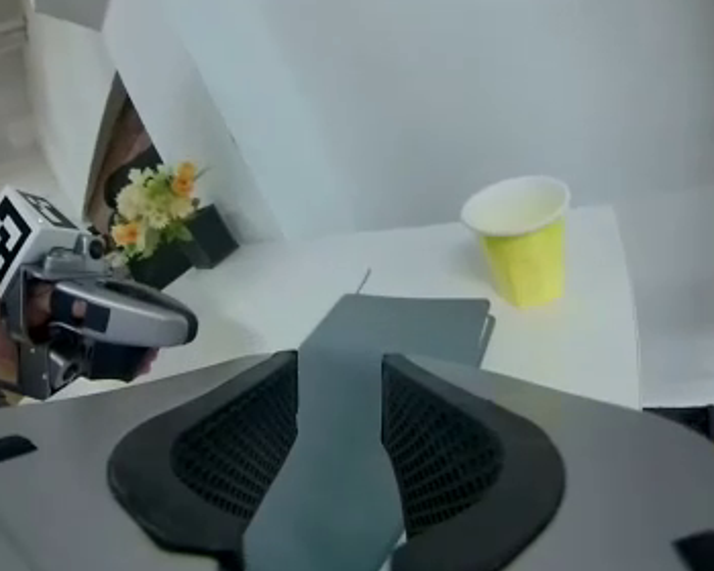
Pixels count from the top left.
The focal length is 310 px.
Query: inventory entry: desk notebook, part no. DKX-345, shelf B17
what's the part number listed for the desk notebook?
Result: the part number is DKX-345.
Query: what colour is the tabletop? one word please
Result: white
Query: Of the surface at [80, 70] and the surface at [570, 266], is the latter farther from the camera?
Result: No.
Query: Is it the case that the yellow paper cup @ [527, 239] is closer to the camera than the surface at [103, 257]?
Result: Yes.
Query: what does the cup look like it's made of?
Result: paper
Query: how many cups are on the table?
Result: just one
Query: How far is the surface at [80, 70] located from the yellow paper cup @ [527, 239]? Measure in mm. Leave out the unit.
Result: 1668
